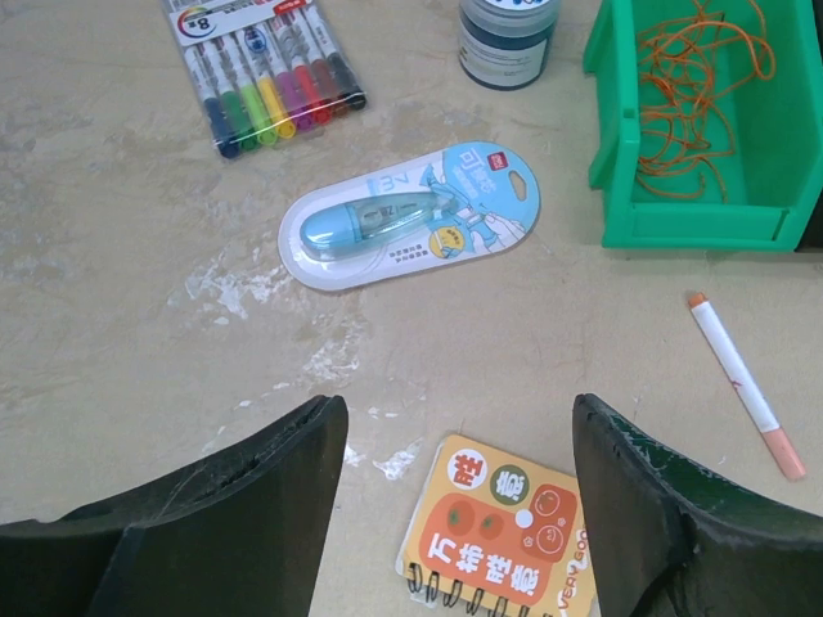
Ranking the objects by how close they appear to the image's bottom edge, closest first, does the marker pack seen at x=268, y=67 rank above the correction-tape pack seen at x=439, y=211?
no
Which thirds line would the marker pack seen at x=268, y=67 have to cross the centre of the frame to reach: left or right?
right
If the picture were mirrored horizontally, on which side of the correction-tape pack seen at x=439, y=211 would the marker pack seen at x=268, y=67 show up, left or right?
right
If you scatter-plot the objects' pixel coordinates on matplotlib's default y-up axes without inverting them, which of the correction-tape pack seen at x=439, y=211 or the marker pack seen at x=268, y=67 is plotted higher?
the correction-tape pack
